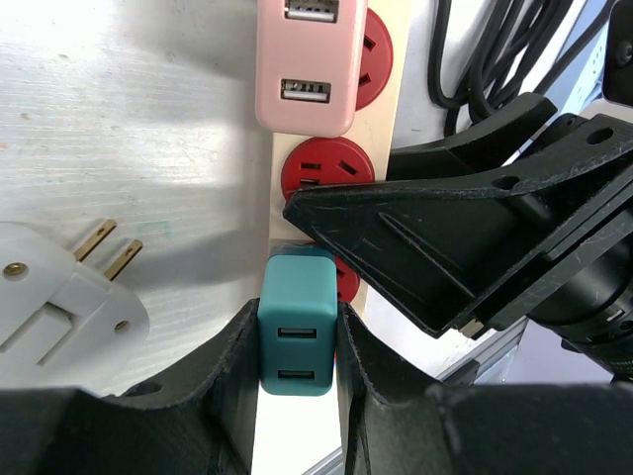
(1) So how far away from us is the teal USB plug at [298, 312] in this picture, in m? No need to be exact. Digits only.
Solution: 0.12
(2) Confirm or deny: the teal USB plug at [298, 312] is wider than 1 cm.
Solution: yep
